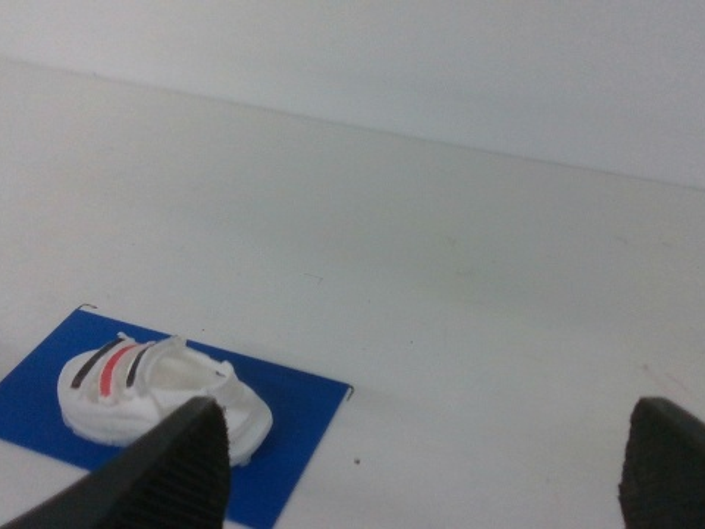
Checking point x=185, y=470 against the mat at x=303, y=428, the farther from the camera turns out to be the mat at x=303, y=428.
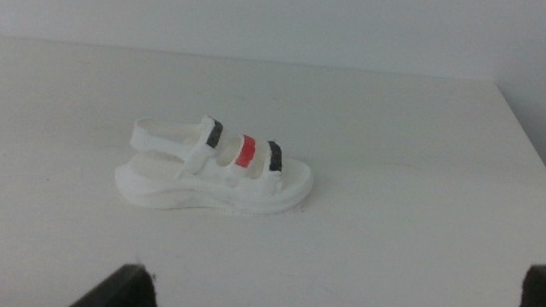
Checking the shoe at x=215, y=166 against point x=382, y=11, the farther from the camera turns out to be point x=382, y=11.
